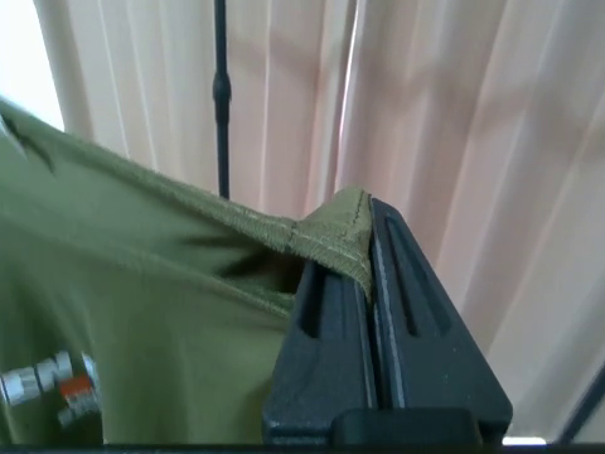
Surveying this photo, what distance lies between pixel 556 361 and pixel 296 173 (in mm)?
743

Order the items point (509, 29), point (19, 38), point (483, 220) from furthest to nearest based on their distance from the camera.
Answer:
point (19, 38), point (483, 220), point (509, 29)

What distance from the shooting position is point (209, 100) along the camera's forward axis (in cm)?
109.0

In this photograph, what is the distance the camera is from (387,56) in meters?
0.777

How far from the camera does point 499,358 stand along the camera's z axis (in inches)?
37.61

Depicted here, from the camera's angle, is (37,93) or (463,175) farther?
(37,93)

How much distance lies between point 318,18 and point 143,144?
2.450 feet

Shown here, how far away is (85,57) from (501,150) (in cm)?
121.5

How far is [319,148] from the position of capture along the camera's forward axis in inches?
38.15

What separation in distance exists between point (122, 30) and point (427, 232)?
0.966 metres

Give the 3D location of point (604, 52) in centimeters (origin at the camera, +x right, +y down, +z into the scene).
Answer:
(47.3, -27.4, 60.5)

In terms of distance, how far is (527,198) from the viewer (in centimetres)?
76.4

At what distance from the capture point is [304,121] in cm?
94.0

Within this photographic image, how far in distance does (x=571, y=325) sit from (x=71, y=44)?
1562 mm

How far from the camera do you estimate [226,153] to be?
1.089 meters

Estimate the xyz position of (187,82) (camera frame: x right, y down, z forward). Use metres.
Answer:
(-0.300, -0.379, 1.097)

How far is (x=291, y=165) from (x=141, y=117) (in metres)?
0.552

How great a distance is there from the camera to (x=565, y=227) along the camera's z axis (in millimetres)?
746

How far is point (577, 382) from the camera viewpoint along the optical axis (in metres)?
0.874

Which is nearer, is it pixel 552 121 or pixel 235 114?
pixel 552 121

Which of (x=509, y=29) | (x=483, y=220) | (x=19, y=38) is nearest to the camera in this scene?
(x=509, y=29)

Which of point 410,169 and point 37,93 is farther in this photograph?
point 37,93

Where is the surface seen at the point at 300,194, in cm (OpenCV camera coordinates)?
(-0.2, -8.1, 104.8)
